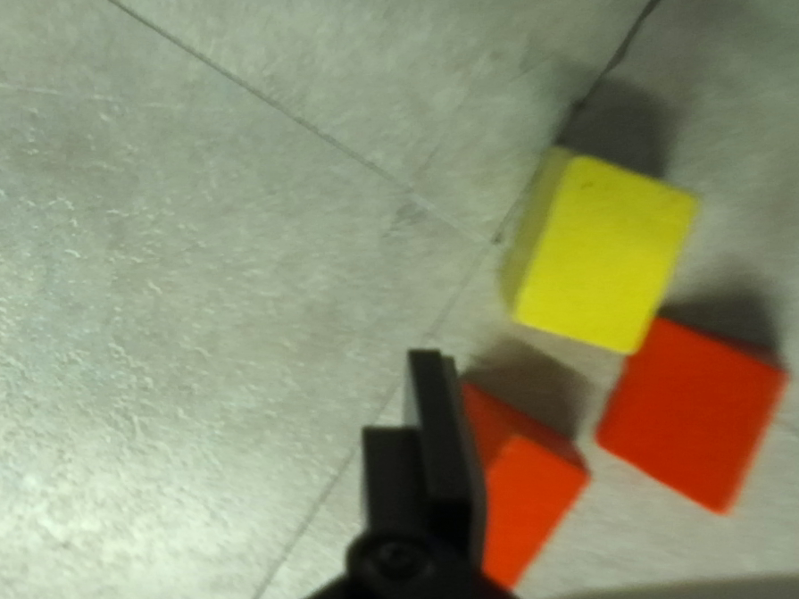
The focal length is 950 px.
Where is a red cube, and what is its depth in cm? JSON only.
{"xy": [694, 413], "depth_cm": 24.2}
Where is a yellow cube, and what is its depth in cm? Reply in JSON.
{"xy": [609, 258], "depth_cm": 21.5}
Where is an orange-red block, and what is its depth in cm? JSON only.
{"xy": [528, 485], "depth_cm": 23.4}
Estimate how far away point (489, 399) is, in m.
0.250
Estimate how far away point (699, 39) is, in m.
0.237
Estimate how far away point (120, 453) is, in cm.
25.2
